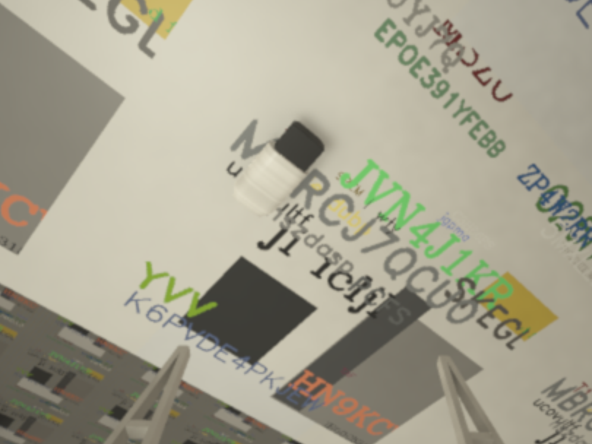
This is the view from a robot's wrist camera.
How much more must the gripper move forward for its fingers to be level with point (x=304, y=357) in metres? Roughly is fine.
0.12 meters
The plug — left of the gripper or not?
Yes
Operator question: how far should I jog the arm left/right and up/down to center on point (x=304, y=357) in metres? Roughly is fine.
Left by 0.01 meters; down by 0.14 meters
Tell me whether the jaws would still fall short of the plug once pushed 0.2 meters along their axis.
No
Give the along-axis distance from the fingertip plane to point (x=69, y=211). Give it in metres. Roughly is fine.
0.12 meters
